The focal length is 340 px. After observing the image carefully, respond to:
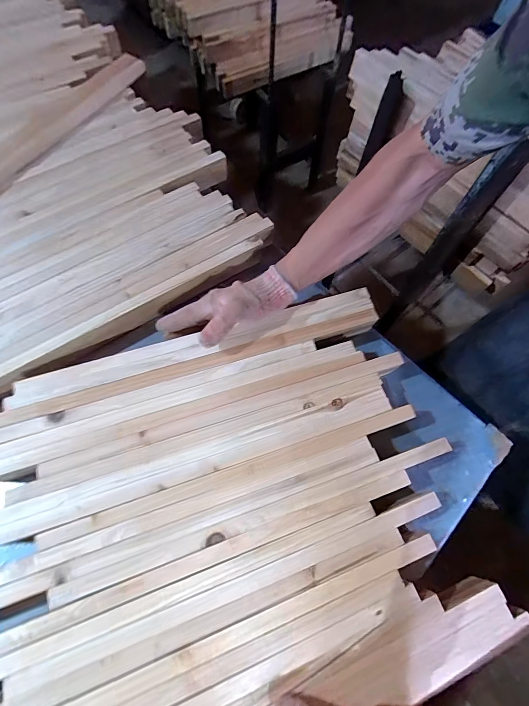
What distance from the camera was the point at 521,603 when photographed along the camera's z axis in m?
1.034

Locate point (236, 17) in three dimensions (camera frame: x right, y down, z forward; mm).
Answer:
(-94, -1112, 1143)

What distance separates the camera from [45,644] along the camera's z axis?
1.113 ft

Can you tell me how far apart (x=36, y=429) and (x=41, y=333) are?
5.21 inches

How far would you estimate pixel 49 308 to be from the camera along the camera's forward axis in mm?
483

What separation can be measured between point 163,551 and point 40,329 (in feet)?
1.088

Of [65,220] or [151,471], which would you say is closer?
[151,471]

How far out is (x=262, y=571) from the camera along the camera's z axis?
0.376 m

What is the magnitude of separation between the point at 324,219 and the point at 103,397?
0.358 metres

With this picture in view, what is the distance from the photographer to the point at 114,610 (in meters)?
0.353

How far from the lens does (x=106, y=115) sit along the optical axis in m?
0.625

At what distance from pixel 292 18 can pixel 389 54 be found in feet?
2.244

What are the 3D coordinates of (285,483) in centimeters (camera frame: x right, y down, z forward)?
(2.5, 15.6, 41.4)

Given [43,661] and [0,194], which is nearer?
[43,661]

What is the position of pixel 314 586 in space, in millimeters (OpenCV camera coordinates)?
(55, 252, 372)

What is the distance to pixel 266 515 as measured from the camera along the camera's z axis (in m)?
0.398

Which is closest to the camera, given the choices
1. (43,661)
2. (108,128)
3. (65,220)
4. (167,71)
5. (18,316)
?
(43,661)

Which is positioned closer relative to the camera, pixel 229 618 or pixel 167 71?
pixel 229 618

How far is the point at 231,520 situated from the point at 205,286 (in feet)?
1.122

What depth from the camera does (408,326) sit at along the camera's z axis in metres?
1.340

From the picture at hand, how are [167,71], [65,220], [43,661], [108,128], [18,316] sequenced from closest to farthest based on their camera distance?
[43,661], [18,316], [65,220], [108,128], [167,71]

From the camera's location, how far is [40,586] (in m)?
0.359

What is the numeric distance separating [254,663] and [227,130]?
2.056 meters
